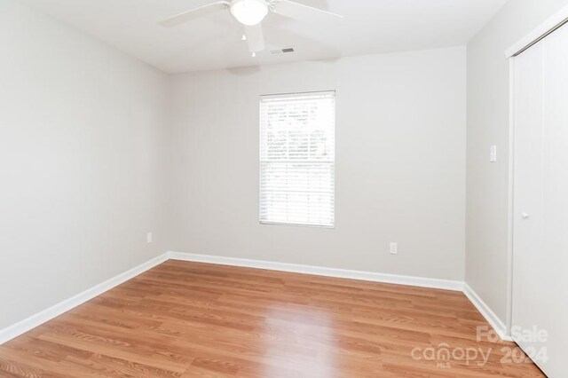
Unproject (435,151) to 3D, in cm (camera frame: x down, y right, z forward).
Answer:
(-41, 164, 306)

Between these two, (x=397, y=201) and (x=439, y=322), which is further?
(x=397, y=201)

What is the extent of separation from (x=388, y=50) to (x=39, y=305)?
13.4ft

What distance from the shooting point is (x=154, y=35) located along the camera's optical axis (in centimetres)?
279

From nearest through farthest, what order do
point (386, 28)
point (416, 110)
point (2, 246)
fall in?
point (2, 246), point (386, 28), point (416, 110)

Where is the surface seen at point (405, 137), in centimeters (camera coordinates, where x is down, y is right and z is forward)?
(-57, 135, 315)

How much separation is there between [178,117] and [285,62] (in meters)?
1.64

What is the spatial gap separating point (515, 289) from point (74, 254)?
3.73 meters

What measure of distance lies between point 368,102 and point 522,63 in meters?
1.42

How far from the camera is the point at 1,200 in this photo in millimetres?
2082

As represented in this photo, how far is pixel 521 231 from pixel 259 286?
7.84 ft

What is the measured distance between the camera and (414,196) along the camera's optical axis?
10.3ft

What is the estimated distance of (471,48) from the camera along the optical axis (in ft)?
9.24

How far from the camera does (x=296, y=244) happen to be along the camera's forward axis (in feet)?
11.6

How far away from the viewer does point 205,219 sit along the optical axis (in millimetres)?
3863

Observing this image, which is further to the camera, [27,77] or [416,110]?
[416,110]

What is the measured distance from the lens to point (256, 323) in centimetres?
238

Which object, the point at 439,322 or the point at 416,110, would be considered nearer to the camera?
the point at 439,322

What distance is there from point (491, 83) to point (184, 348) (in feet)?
10.7

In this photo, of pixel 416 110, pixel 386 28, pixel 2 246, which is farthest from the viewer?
pixel 416 110

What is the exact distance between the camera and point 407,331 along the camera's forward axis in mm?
2268

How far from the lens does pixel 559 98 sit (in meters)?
1.65

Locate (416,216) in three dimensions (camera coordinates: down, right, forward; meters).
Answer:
(0.31, 1.48, 3.15)
